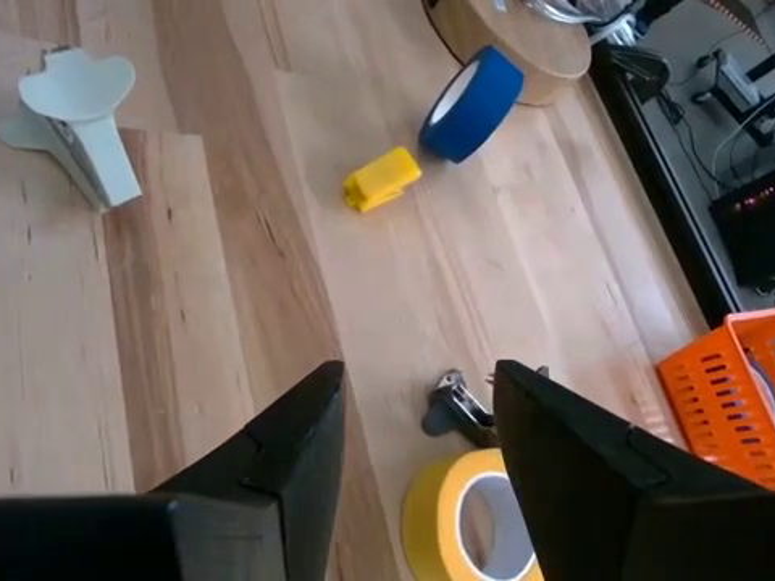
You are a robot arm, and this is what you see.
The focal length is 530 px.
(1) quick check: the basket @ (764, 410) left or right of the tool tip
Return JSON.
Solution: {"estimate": "right"}
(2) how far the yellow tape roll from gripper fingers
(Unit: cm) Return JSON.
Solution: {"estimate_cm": 11.3}
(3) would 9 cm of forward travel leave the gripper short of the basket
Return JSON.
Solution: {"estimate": true}
